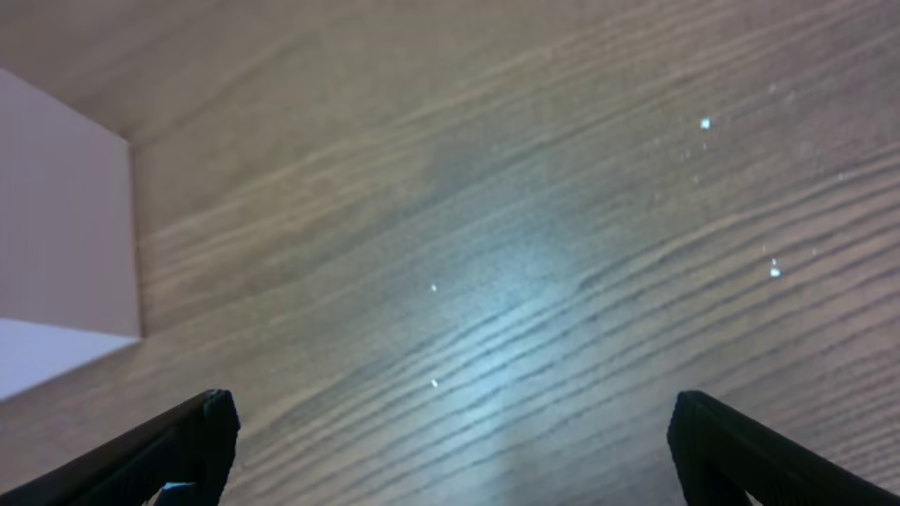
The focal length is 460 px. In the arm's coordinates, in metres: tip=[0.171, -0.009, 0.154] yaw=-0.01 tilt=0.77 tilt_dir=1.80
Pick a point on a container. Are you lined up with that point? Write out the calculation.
Container: at (63, 253)
Where the gripper would land if lowered vertically: (513, 407)
Gap right in the image ≈ -0.282 m
Gap up in the image ≈ 0.091 m
Image right, in the arm's axes = (cos(yaw), sin(yaw)) = (cos(-0.01), sin(-0.01)) = (1.000, -0.010)
Image up, in the arm's axes = (-sin(yaw), cos(yaw)) = (0.010, 1.000)
Move = gap right × image right + gap up × image up = -0.282 × (1.000, -0.010) + 0.091 × (0.010, 1.000) = (-0.281, 0.094) m
Target = tip + move = (0.171, -0.009) + (-0.281, 0.094) = (-0.110, 0.085) m
Distance to move = √((-0.281)² + 0.094²) = 0.296 m
Lined up (within 0.02 m)? 0.296 ≥ 0.02, so no
